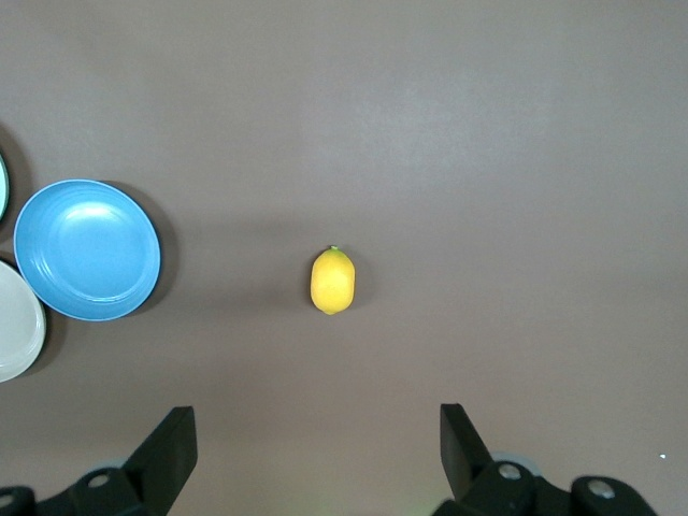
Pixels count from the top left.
Suppose the blue plate near (87, 246) and the lemon traded containers that were each made to measure. Which would end up not fitting, the lemon or the blue plate near (87, 246)?
A. the lemon B. the blue plate
B
Suppose the lemon and the blue plate near (87, 246) traded containers that were each made to measure. Which would end up not fitting, the lemon or the blue plate near (87, 246)?
A. the lemon B. the blue plate
B
If the robot grabbed at the view's centre and missed the blue plate near (87, 246), on which side of the blue plate near (87, 246) did that attempt land, right or left?
A. left B. right
B
